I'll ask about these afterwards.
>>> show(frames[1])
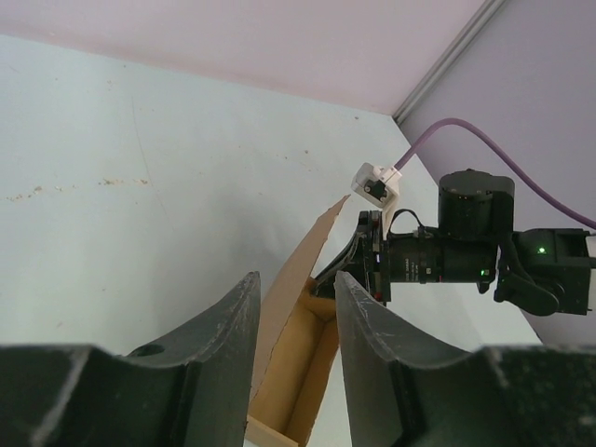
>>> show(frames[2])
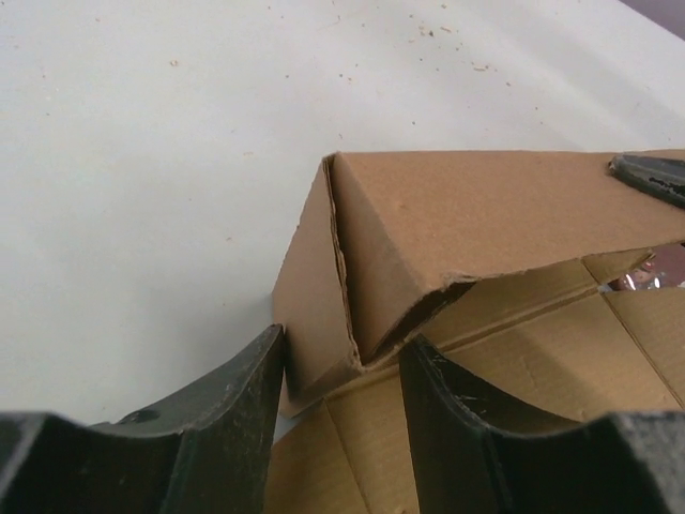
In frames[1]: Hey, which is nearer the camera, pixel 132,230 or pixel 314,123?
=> pixel 132,230
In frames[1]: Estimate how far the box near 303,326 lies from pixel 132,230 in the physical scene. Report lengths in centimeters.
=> 24.2
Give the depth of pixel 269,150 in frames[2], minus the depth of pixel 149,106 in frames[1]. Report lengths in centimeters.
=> -36.2
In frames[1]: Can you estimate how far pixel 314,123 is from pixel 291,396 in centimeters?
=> 56.1
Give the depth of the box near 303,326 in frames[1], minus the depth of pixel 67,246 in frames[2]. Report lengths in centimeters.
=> 30.5
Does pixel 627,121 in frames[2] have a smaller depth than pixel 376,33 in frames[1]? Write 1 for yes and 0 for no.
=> 1
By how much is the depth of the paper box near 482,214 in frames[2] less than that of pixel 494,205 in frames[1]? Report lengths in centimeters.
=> 25.1
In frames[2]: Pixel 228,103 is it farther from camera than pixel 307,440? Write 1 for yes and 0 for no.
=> 1
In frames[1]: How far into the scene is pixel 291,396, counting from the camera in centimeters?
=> 41.1
